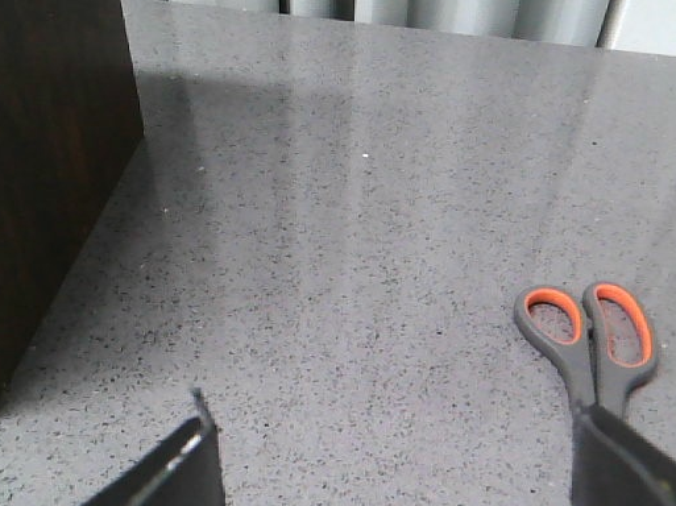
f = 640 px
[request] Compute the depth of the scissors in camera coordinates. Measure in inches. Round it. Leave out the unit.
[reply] 13
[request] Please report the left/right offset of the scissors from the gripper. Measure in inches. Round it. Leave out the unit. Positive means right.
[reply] 4
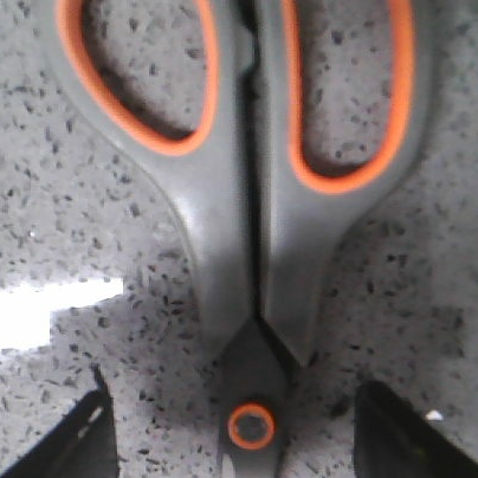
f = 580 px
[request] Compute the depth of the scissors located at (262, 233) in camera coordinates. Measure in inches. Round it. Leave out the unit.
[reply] 5
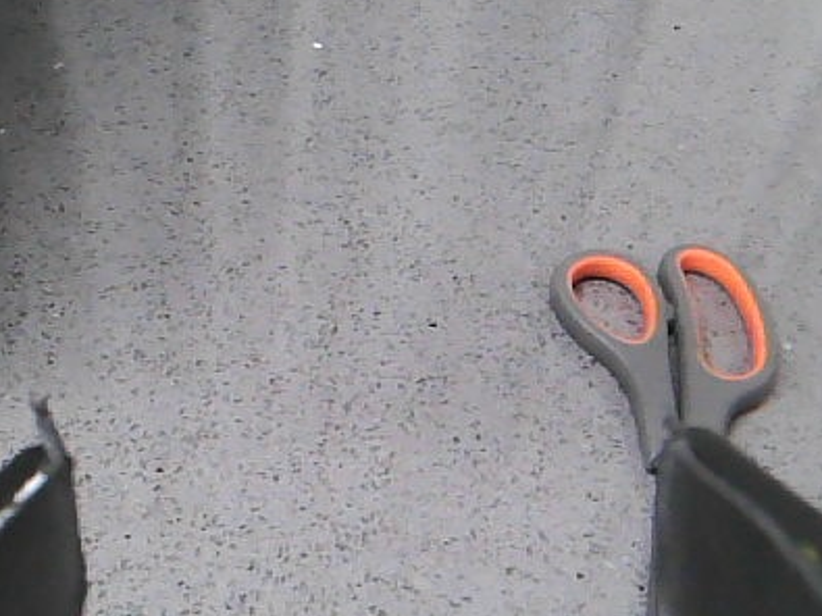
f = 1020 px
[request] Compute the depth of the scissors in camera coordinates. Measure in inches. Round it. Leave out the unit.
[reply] 14
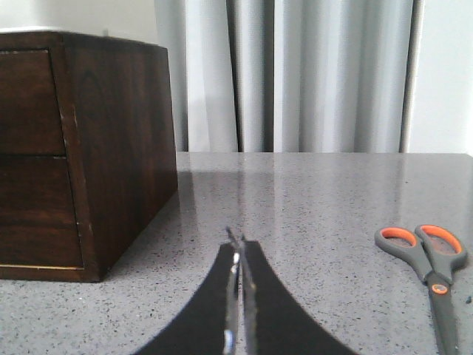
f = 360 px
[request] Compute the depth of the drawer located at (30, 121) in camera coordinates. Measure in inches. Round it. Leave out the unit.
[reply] 11
